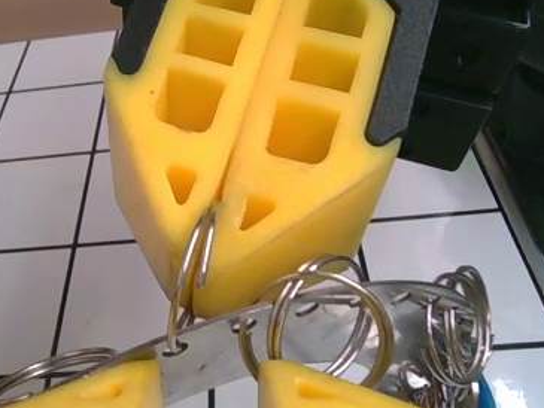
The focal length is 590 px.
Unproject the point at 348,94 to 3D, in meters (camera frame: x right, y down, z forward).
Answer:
(0.012, -0.018, 0.098)

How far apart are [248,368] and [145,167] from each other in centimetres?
4.0

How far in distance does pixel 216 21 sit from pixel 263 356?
58mm

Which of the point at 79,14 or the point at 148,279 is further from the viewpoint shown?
the point at 79,14

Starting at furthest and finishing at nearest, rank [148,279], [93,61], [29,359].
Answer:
[93,61] > [148,279] > [29,359]

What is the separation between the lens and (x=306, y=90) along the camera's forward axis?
0.098m

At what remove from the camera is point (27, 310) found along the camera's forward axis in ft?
1.256

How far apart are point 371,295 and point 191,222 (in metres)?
0.035

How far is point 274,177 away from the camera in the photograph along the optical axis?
0.303ft

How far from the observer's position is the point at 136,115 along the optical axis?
0.307ft

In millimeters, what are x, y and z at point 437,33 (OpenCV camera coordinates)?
(38, -40, 140)

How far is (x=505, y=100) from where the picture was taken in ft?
1.392

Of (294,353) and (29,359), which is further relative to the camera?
(29,359)

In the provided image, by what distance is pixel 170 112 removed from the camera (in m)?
0.102

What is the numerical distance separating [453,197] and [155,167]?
0.369 m

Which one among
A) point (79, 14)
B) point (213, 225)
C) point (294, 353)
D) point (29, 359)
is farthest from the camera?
point (79, 14)

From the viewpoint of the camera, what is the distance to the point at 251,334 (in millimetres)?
97

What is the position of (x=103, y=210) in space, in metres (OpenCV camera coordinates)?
(-0.128, 0.005, 0.439)

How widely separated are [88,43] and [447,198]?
0.393 metres

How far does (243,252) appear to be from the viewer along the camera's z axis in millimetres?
88

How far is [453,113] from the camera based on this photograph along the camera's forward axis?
151 mm

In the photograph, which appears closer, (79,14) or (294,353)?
(294,353)
